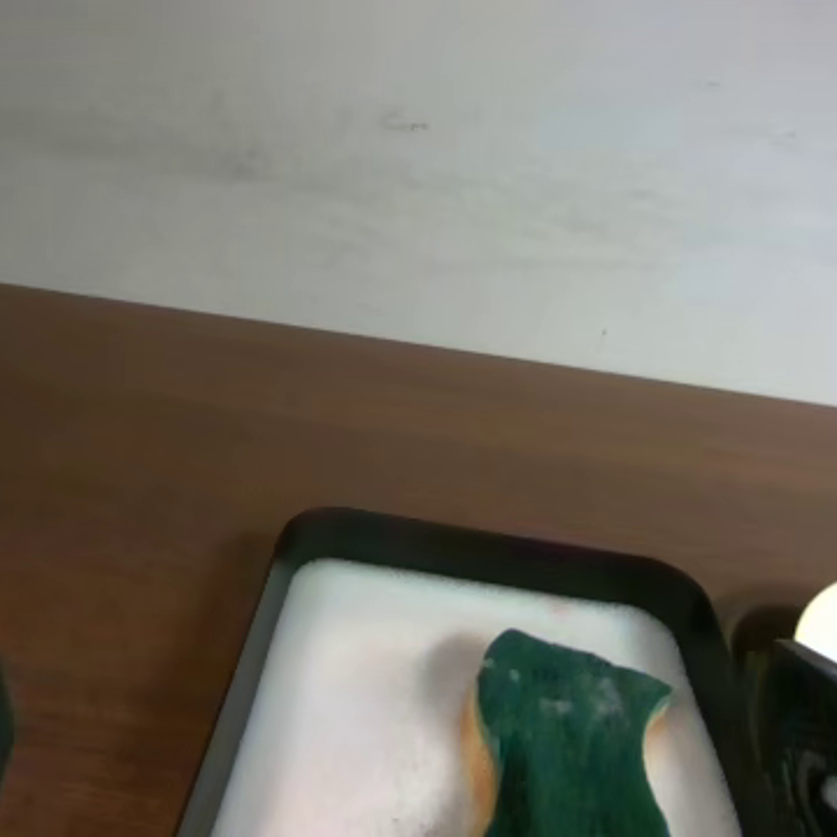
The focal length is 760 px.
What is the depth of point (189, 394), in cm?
50.9
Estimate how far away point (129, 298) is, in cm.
64.2
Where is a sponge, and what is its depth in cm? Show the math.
Position in the image: (575, 733)
Opposite edges: (477, 733), (645, 733)
Apparent size = 645 - 477 = 168 px
Physical size ≈ 6.0 cm
Distance = focal length · physical size / apparent size = 760 · 6.0 / 168 = 27.1 cm
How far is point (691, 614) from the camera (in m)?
0.33
